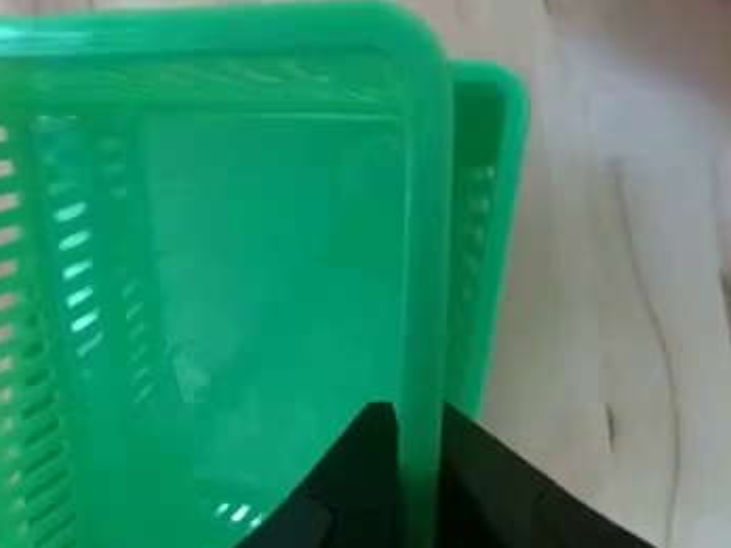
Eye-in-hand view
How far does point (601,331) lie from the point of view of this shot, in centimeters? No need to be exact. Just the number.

21

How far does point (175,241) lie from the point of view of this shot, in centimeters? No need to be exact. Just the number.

19

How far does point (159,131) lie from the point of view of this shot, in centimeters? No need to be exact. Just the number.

18

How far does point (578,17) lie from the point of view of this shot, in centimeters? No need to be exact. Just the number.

21

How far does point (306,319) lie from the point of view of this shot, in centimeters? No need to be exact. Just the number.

19

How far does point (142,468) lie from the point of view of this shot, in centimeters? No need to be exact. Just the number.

20

